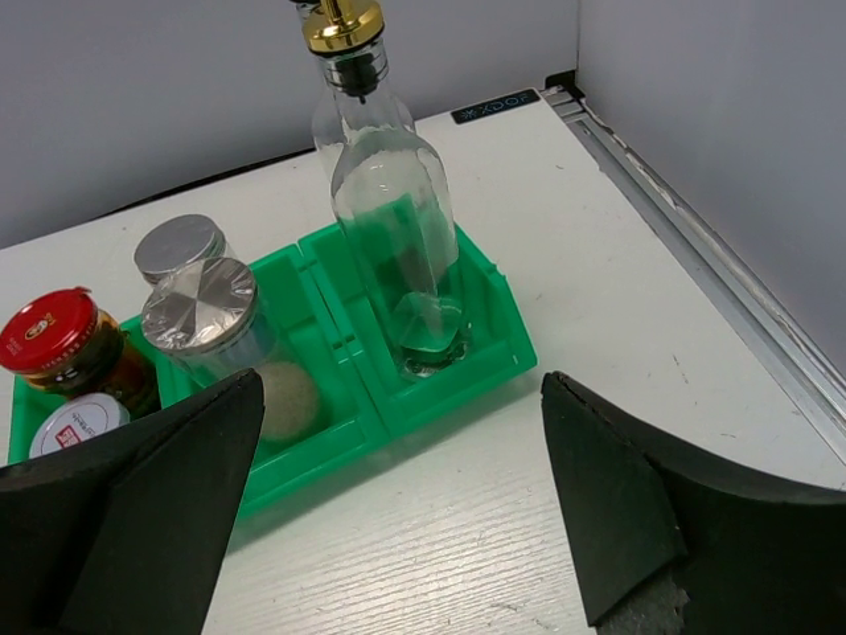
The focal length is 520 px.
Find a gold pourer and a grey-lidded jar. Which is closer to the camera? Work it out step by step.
Gold pourer: pixel (341, 25), depth ≈ 21.0 cm
Grey-lidded jar: pixel (187, 238), depth ≈ 34.1 cm
Depths: 21.0 < 34.1
Closer: gold pourer
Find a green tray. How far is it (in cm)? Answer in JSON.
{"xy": [500, 353], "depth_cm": 37.2}
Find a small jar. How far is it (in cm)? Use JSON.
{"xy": [62, 344], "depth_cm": 32.6}
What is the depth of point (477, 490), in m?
0.358
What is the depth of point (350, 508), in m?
0.366
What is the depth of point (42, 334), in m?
0.332
